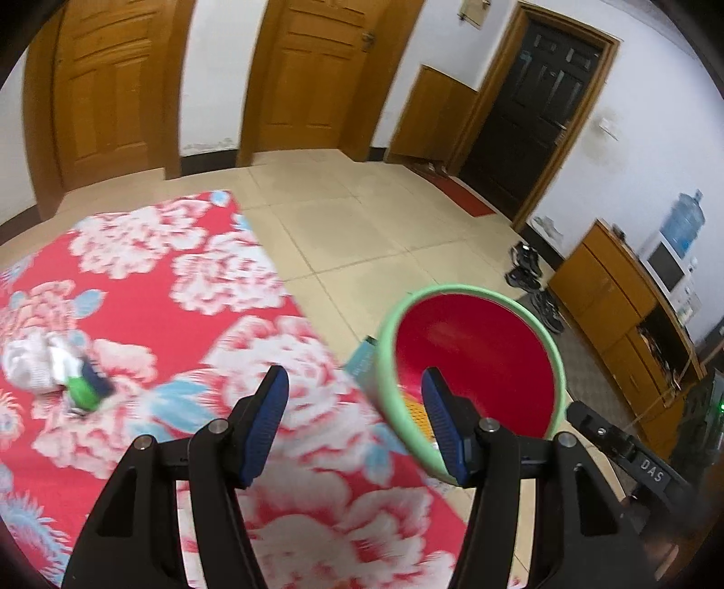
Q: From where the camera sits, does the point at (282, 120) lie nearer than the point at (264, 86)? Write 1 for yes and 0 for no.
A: 0
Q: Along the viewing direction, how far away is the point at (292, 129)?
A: 1.7 m.
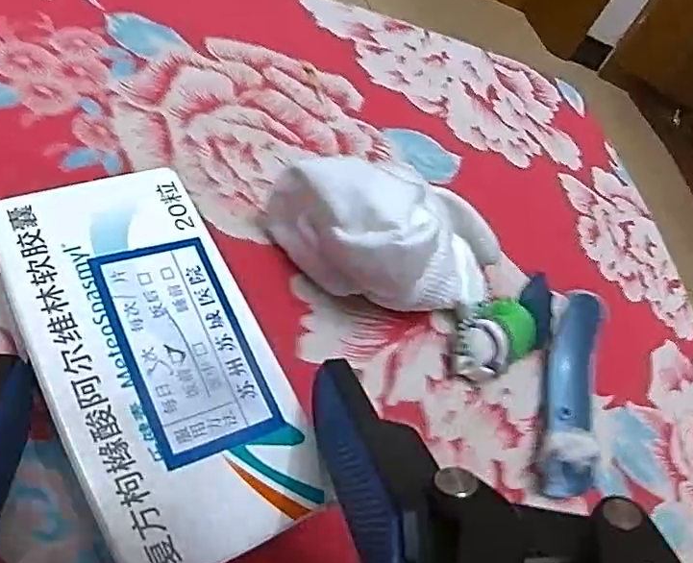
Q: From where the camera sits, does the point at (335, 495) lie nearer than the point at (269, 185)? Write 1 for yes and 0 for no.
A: 1
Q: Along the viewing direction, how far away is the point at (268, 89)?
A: 0.2 m.
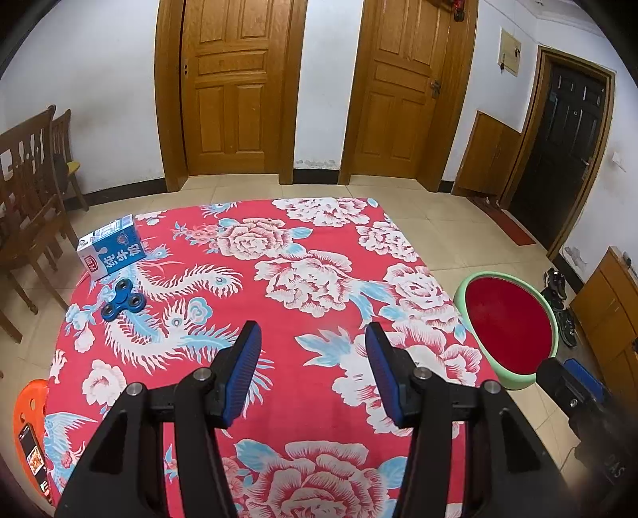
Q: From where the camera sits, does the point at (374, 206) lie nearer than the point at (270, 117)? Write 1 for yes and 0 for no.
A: 1
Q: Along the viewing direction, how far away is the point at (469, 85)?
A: 1.3 m.
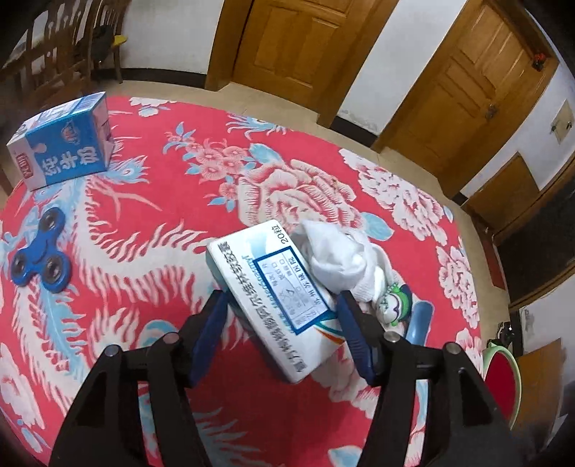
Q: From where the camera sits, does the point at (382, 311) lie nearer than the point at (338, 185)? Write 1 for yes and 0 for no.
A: 1
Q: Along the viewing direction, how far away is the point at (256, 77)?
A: 1.4 m.
